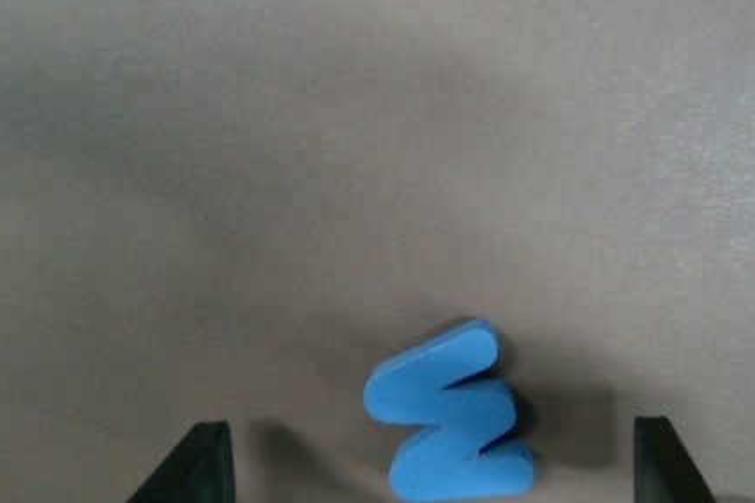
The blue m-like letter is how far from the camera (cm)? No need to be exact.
15 cm

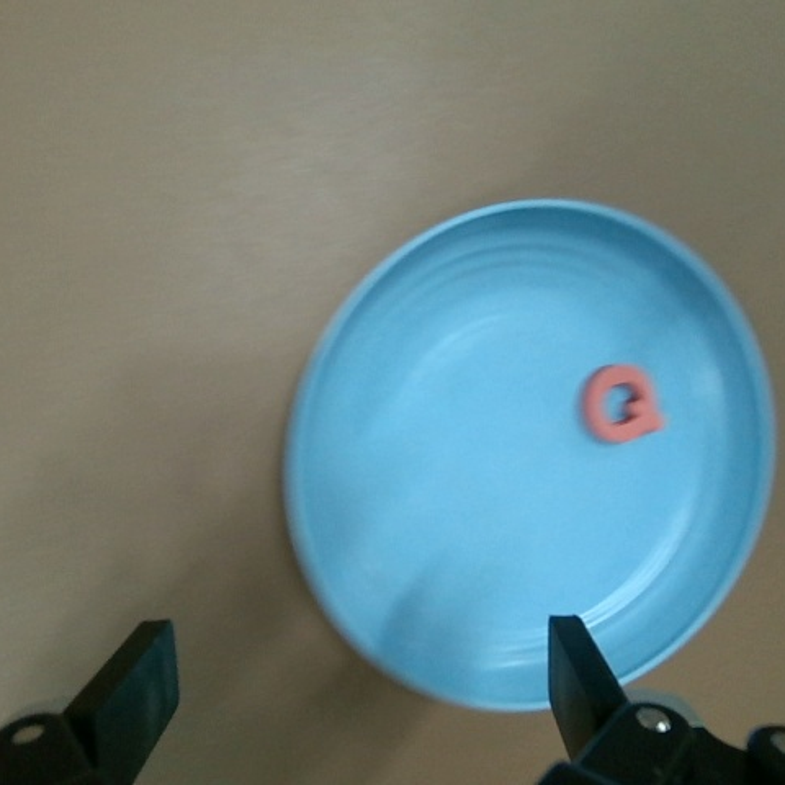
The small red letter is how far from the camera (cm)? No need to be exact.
26 cm

